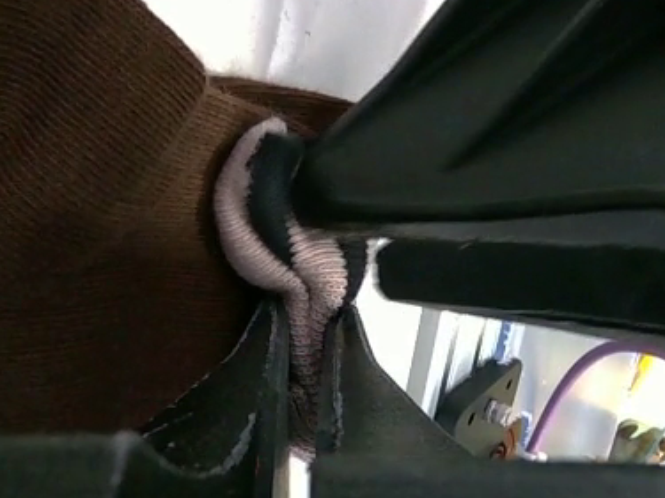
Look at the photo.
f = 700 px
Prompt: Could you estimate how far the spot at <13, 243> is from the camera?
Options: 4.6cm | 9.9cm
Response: 9.9cm

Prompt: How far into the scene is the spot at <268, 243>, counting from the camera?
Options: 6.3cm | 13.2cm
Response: 13.2cm

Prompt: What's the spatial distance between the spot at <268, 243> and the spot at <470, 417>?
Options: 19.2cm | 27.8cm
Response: 19.2cm

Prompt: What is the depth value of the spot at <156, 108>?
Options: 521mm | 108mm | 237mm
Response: 108mm

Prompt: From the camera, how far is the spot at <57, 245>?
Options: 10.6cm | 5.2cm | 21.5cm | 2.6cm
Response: 10.6cm

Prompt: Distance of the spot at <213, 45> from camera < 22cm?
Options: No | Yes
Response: Yes

